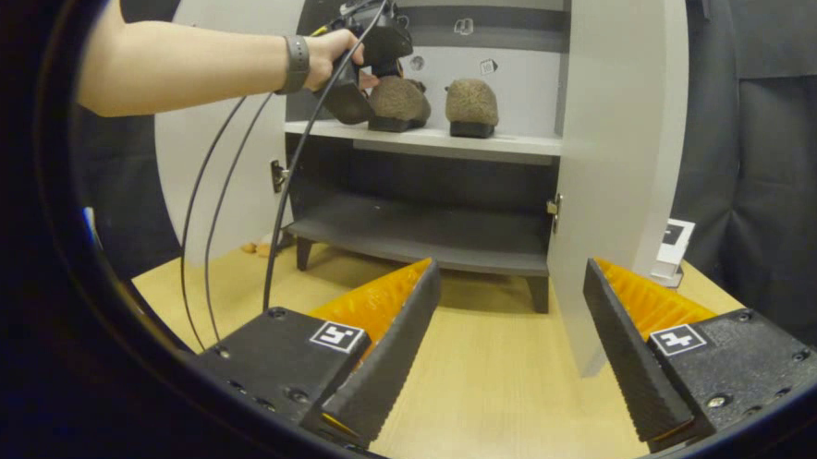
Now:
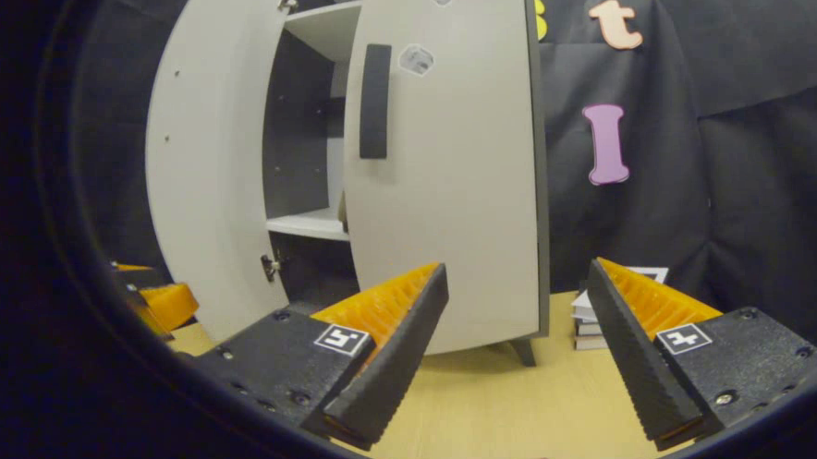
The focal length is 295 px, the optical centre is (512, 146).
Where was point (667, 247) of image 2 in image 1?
[693, 205]
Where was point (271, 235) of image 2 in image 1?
[287, 138]
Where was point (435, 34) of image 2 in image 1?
moved
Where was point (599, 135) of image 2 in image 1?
hidden
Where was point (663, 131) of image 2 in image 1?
[704, 86]
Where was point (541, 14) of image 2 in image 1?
out of view
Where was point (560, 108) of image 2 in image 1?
hidden
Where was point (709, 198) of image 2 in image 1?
[738, 163]
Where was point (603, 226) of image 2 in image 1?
hidden
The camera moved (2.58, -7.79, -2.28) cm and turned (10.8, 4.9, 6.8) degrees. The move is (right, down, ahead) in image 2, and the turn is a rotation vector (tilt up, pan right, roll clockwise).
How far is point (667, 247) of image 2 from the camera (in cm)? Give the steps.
Same point in image 1: (693, 205)
Lens distortion: too large to triangulate
Estimated depth ≈ 90.5 cm
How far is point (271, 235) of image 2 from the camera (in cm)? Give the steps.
Same point in image 1: (287, 138)
Lens distortion: too large to triangulate
Estimated depth ≈ 37.2 cm
